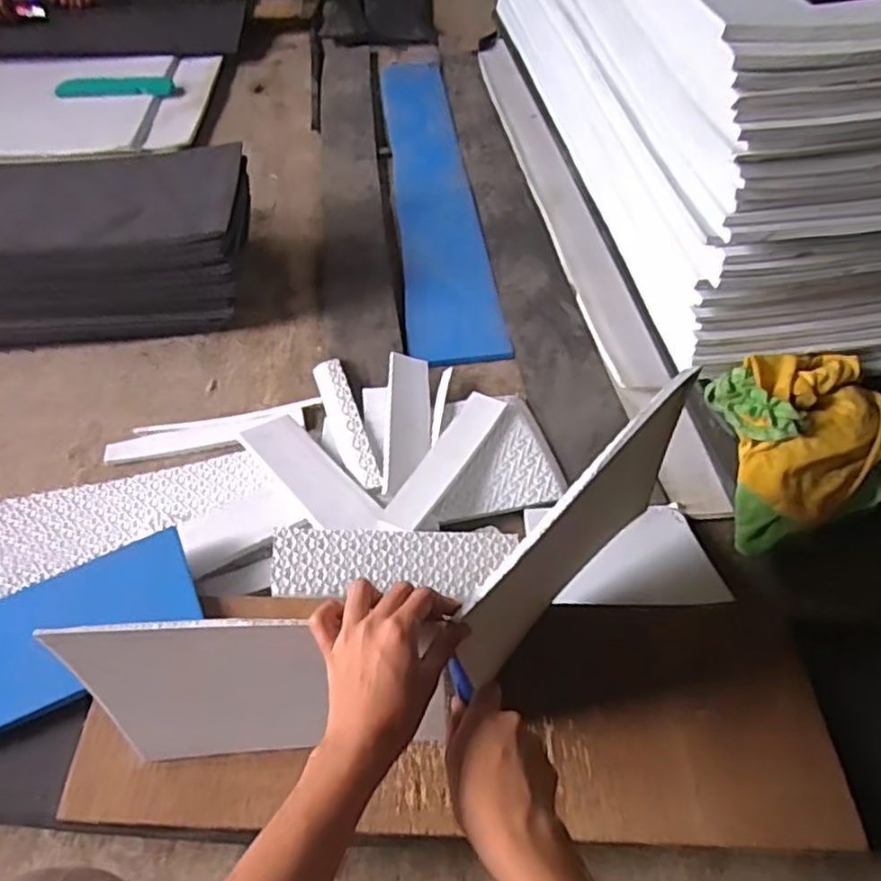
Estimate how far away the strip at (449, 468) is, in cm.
92.0
